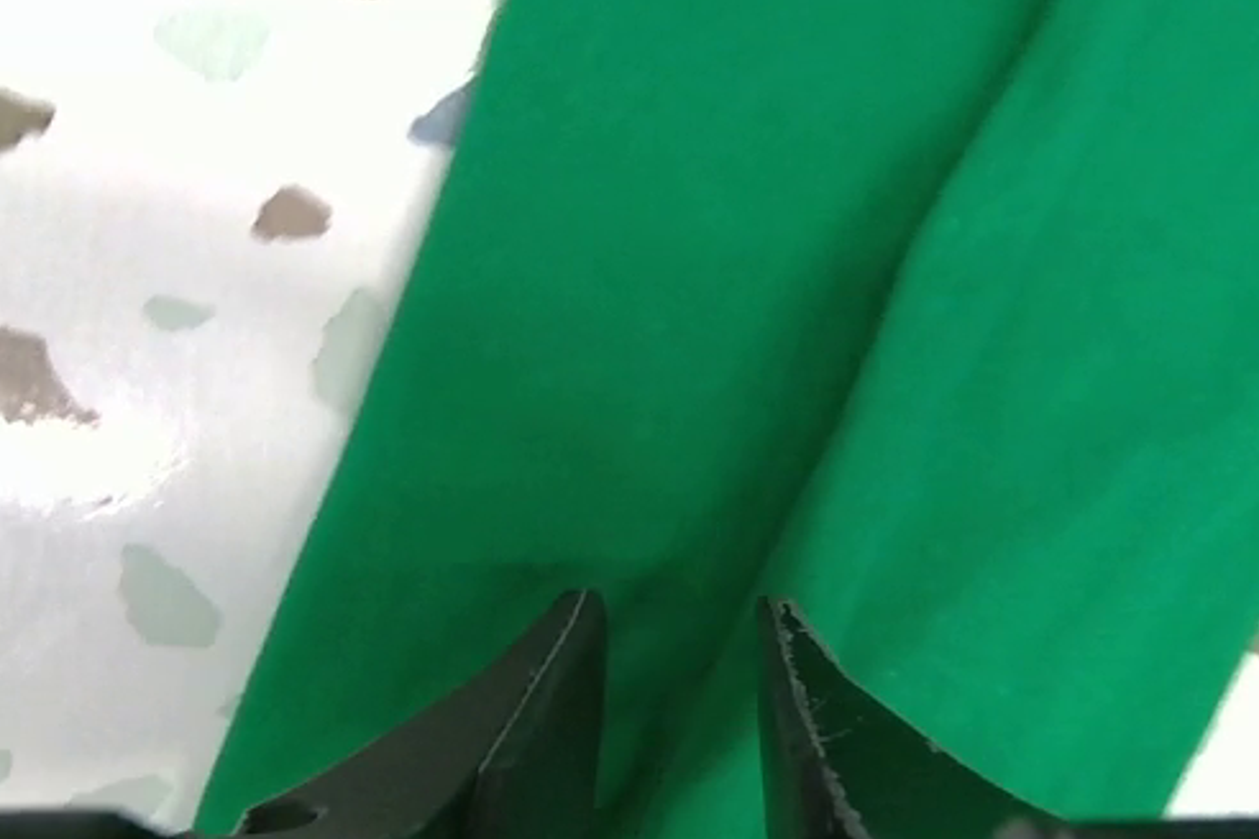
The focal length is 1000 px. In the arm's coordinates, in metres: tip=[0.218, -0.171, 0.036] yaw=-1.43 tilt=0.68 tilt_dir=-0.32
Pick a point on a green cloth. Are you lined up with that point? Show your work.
Green cloth: at (953, 221)
Where the gripper would land if lowered straight down: (630, 554)
Offset right in the image ≈ 0.061 m
Offset up in the image ≈ 0.057 m
Image right, in the arm's axes = (cos(yaw), sin(yaw)) = (cos(-1.43), sin(-1.43)) = (0.140, -0.990)
Image up, in the arm's axes = (-sin(yaw), cos(yaw)) = (0.990, 0.140)
Move = offset right × image right + offset up × image up = 0.061 × (0.140, -0.990) + 0.057 × (0.990, 0.140) = (0.065, -0.052) m
Target = tip + move = (0.218, -0.171) + (0.065, -0.052) = (0.283, -0.223) m
Distance to move = √(0.065² + (-0.052)²) = 0.083 m
Lined up (within 0.02 m)? 0.083 ≥ 0.02, so no
